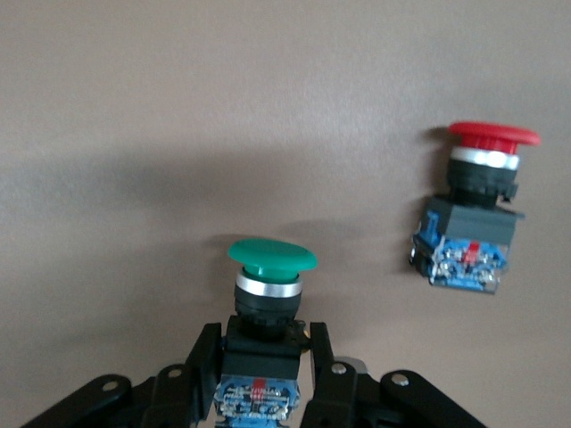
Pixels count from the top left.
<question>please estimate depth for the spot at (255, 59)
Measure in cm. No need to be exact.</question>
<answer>17 cm.</answer>
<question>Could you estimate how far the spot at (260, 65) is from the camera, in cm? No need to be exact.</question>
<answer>It's roughly 17 cm from the lens.</answer>
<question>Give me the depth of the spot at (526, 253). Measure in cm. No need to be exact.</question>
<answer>19 cm or so.</answer>
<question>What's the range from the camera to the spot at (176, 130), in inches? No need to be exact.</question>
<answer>Estimated at 7 in.</answer>
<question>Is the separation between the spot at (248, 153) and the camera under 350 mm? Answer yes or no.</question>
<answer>Yes</answer>
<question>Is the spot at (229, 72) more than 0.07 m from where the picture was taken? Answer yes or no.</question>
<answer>Yes</answer>
